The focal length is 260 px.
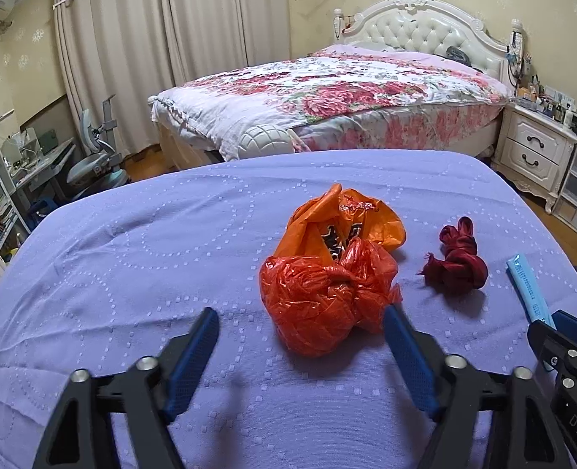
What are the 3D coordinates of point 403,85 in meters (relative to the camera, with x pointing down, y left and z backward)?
(-0.471, -0.352, -0.655)

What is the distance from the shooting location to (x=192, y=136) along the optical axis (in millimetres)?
601

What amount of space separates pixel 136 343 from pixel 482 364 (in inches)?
8.52

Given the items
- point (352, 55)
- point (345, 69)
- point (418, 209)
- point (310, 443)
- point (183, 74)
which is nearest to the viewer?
point (310, 443)

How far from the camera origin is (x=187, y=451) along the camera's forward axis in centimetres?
9.0

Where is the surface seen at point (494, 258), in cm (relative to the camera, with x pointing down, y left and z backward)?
(1.7, -15.9, -15.3)

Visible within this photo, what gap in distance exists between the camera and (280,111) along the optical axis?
0.458 meters

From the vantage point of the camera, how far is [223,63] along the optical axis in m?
2.222

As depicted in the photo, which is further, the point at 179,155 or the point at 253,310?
the point at 179,155

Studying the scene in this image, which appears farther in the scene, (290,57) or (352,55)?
(290,57)

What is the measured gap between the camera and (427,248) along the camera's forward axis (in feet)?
0.565

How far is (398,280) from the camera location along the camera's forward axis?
0.157 meters

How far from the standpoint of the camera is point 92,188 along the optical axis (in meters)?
1.651

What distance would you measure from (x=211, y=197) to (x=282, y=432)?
0.223m

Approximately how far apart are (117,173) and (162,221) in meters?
2.089

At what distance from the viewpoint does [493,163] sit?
49.86 inches

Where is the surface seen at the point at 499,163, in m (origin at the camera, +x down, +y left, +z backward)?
(-0.484, -1.361, -1.224)

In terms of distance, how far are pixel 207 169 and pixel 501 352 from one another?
34.3cm

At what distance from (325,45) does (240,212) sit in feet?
10.212

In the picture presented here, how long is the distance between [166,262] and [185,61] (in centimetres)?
265.3

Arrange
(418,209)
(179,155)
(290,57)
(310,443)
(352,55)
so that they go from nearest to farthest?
(310,443) < (418,209) < (179,155) < (352,55) < (290,57)

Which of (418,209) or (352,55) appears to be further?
(352,55)

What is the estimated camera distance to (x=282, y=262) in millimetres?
126
